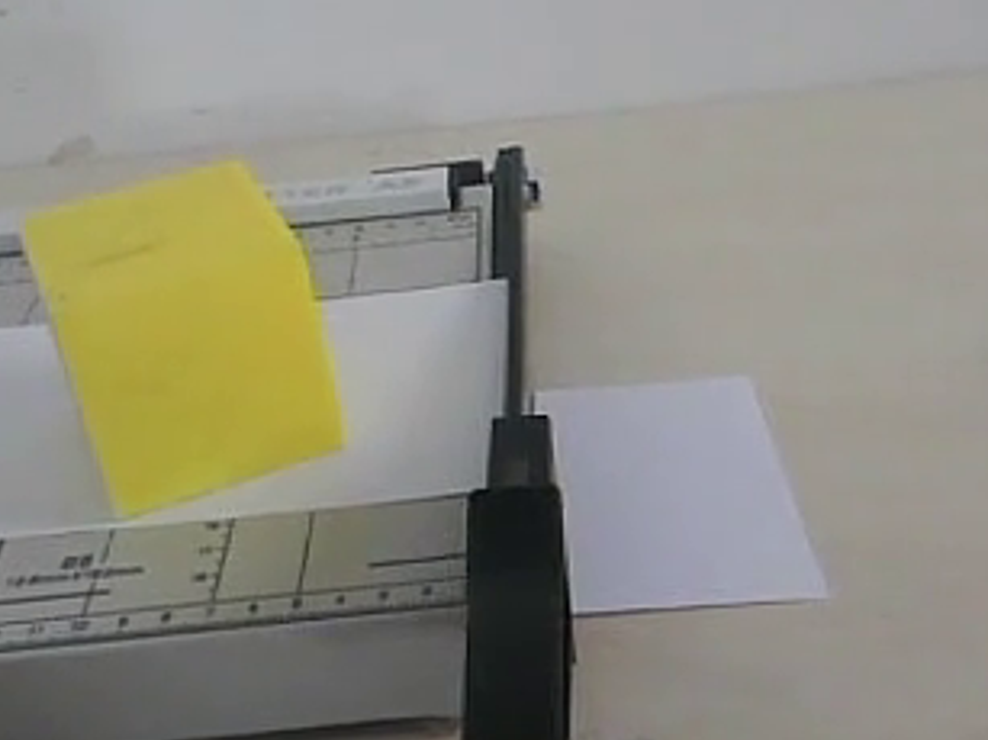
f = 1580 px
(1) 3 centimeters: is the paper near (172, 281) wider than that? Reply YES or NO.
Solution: YES
